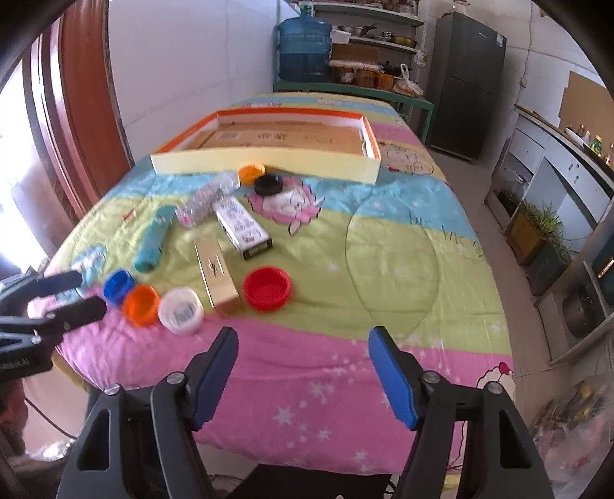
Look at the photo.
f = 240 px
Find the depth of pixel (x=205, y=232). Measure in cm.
19 cm.
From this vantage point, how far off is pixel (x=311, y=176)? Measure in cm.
26 cm.
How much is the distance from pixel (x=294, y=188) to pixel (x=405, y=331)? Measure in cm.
18 cm.
